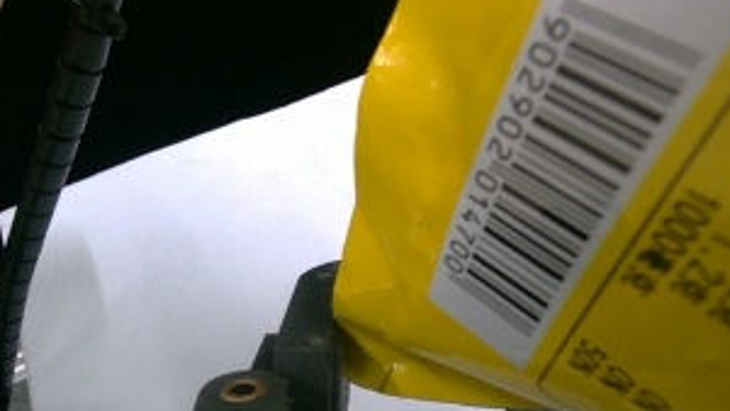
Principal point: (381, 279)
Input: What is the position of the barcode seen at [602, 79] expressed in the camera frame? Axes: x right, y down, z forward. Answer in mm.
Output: (20, -18, 47)
